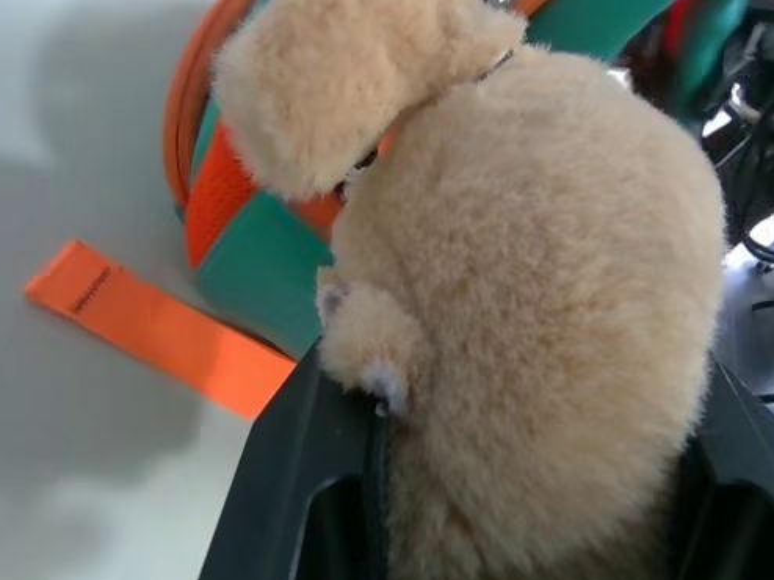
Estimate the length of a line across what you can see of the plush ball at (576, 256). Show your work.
Actual size ≈ 4.9 cm
Edge pixels: (321, 348), (722, 205)
Size in pixels = √((722 - 321)² + (348 - 205)²) = 426 px
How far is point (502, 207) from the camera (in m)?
0.068
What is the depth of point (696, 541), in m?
0.061
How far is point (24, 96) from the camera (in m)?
0.234
